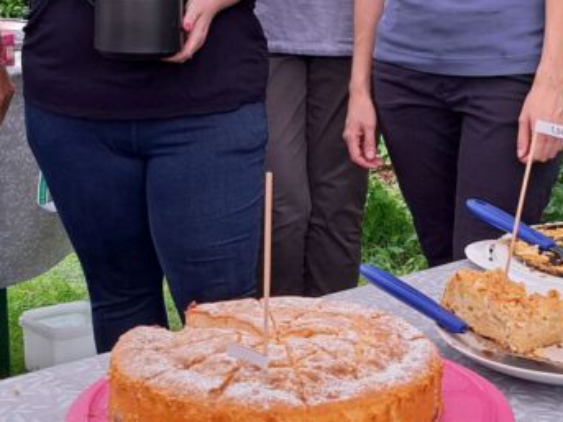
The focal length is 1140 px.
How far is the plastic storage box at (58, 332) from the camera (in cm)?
355.9
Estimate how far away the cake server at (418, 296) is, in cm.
129.5
